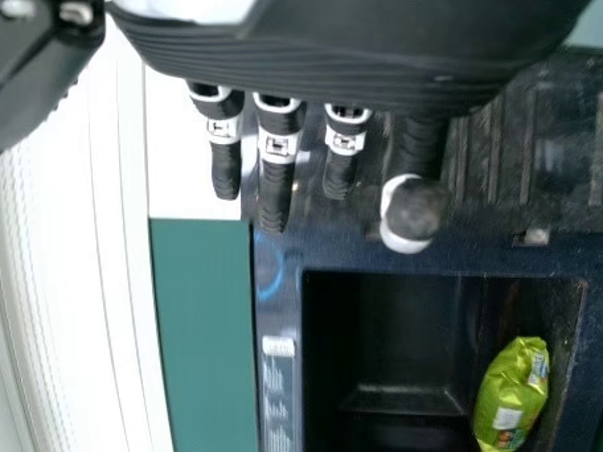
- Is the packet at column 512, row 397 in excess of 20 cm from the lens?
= Yes.
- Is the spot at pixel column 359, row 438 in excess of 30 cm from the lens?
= Yes.
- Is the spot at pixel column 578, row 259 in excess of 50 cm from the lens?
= No.
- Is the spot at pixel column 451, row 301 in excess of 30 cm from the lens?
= Yes.
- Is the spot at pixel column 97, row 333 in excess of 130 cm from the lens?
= No.
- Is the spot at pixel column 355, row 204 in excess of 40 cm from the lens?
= No.
